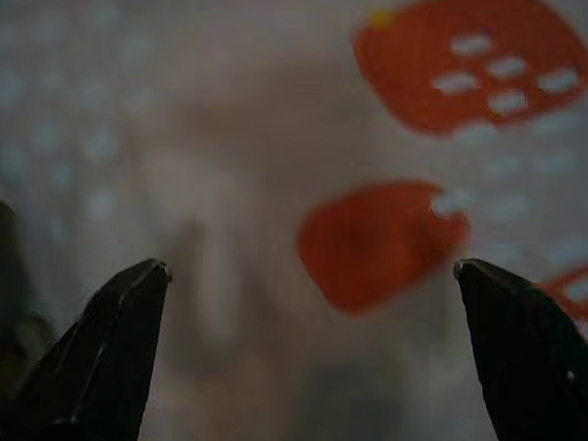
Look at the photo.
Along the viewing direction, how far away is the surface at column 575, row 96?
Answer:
19.7cm
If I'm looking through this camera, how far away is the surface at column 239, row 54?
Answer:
19.3cm
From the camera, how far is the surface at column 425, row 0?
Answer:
20.6cm
